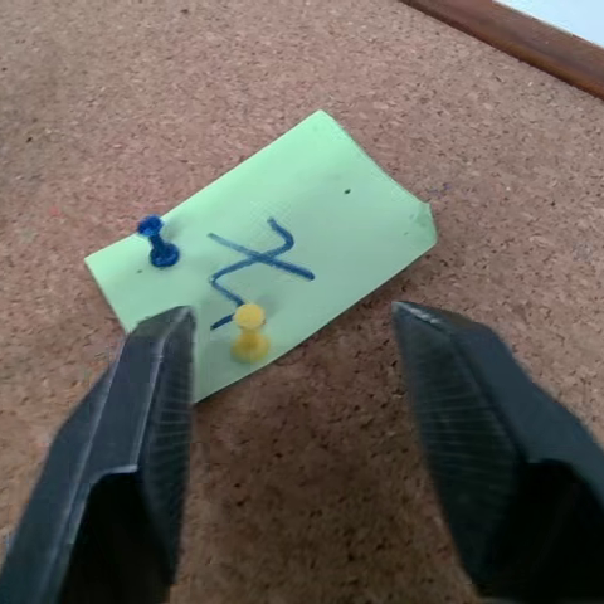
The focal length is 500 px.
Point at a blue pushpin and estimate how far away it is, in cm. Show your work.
Pixel: (165, 254)
Opposite edges: (145, 217), (169, 266)
Size in pixels = sqrt((169 - 145)**2 + (266 - 217)**2) = 55 px
Actual size ~ 1.4 cm
Distance from the camera = focal length * actual size / size in pixels = 500 * 1.4 / 55 = 12.7 cm
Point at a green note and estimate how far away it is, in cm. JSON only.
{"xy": [357, 227], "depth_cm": 12.4}
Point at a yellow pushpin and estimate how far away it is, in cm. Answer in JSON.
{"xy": [252, 346], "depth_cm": 10.9}
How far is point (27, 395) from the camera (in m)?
0.110
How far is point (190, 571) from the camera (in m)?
0.089
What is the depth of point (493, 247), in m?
0.120
